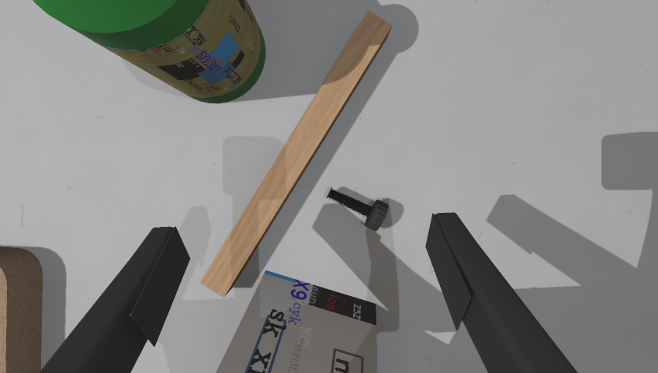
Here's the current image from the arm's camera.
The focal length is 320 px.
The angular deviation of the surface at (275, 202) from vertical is 90°.
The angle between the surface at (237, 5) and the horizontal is 90°.
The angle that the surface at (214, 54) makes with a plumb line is 0°.
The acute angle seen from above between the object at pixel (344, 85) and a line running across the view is 58°.
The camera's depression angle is 89°.
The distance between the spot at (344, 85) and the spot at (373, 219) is 8.4 centimetres.
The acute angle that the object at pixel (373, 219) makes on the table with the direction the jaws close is 28°.
